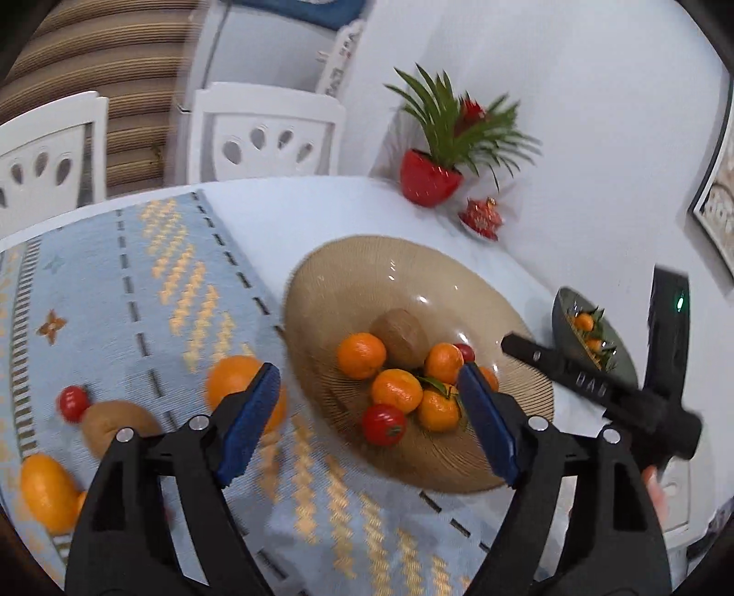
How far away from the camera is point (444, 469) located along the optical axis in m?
0.200

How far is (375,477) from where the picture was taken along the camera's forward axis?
18.8 cm

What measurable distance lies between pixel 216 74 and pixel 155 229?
75.5 cm

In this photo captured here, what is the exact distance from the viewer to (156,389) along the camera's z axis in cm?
16.7

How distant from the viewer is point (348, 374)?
23.0cm

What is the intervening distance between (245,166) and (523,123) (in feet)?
2.162

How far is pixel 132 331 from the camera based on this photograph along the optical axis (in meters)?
0.187

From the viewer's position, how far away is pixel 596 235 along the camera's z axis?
0.497 metres

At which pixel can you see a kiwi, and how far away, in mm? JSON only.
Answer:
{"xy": [399, 337], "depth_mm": 247}

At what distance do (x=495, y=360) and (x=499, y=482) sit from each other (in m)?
0.169

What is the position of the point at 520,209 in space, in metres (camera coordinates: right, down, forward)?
(0.388, -0.215, 0.618)

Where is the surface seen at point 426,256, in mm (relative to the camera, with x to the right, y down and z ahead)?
(70, -45, 330)

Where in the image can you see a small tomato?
(72, 402)

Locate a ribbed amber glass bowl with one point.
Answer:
(349, 275)

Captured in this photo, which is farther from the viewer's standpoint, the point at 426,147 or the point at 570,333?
the point at 426,147

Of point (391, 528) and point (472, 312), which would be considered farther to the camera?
point (472, 312)

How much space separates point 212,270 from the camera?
0.906 ft

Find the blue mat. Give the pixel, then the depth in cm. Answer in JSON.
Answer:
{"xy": [138, 284], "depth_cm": 22.1}

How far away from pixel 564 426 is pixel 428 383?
0.859ft

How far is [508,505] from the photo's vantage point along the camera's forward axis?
0.196 meters

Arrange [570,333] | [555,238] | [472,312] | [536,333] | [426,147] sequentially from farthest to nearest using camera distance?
[426,147]
[555,238]
[536,333]
[570,333]
[472,312]
